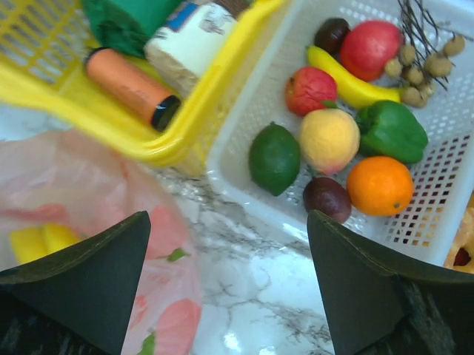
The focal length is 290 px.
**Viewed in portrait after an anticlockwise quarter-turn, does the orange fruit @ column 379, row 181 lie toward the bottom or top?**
top

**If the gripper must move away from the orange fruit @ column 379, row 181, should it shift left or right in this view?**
left

